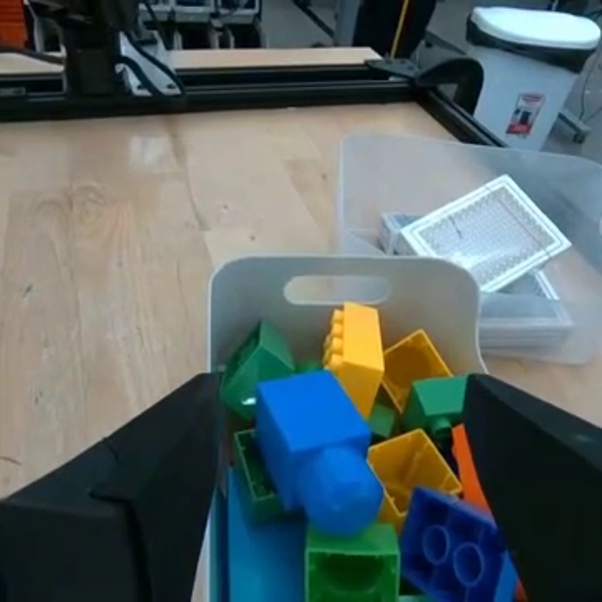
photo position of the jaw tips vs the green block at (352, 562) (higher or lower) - higher
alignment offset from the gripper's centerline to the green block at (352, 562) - 8 mm right, 83 mm down
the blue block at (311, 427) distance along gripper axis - 65 mm
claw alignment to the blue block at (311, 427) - 5 mm left, 50 mm down
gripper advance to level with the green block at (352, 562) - 38 mm
